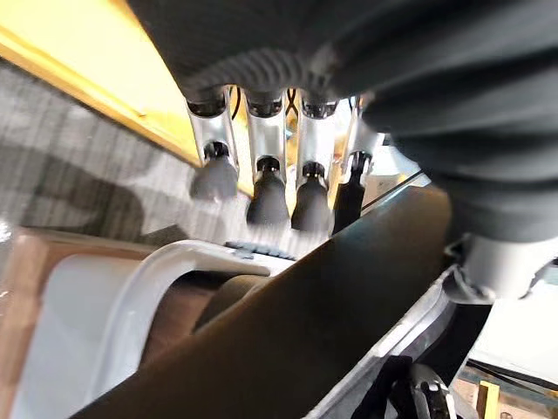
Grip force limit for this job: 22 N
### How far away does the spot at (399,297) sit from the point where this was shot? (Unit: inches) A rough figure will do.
3 inches.

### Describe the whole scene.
A robot hand with black-tipped silver fingers reaches in from the top, beside ribbed black material on the right. A long dark bar runs diagonally across the lower part of the view, next to a white curved object with a brown edge beside it. Behind them are a grey floor and a bright yellow surface.

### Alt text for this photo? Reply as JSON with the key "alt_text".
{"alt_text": "Wrist-camera view of a robot hand with silver and black fingers above a workspace, with a dark bar crossing the frame"}

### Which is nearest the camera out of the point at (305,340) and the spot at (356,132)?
Should be the point at (305,340).

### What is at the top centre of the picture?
a robot hand with silver and black fingers

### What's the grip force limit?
22 N

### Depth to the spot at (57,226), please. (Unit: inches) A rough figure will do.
Around 20 inches.

